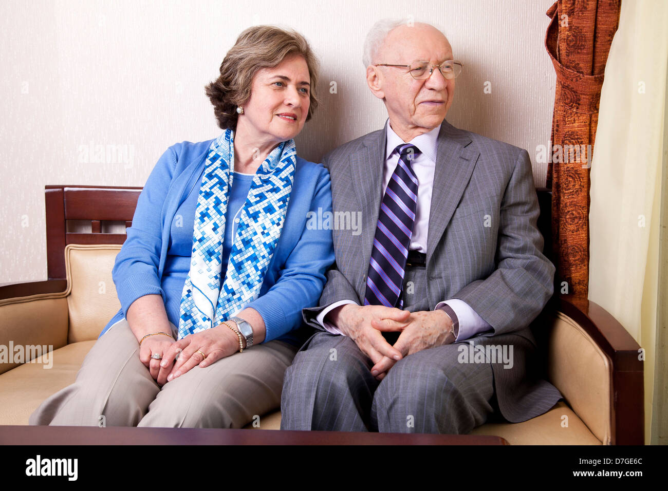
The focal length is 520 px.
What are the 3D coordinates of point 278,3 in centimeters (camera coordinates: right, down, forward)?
(-20, -87, 188)

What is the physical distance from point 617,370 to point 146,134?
5.60ft

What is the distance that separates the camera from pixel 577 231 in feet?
5.12

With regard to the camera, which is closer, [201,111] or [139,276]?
[139,276]

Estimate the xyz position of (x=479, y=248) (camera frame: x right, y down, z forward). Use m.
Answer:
(0.41, 0.01, 1.48)

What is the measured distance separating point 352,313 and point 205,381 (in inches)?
16.7

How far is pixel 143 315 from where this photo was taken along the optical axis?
144 cm

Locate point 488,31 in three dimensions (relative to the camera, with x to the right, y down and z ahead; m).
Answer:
(0.55, -0.76, 1.86)

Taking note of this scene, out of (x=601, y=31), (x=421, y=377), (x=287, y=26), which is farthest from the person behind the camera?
(x=287, y=26)

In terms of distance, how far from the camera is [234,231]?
1591mm

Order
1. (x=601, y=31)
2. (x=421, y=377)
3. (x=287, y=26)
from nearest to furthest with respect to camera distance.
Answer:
1. (x=421, y=377)
2. (x=601, y=31)
3. (x=287, y=26)

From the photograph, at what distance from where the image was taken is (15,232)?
2029 mm

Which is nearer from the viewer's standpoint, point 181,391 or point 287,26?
point 181,391

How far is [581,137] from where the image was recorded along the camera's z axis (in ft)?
5.15

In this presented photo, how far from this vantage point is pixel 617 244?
1.40 meters

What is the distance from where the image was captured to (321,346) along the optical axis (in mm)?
1383

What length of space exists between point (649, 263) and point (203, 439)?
120 centimetres

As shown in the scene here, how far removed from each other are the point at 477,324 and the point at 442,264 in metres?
0.20

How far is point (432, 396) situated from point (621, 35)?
1078 mm

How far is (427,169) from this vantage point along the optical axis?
1.62 m

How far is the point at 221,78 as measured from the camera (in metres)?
1.69

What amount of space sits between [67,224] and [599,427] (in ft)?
5.95

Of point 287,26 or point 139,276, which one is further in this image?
point 287,26
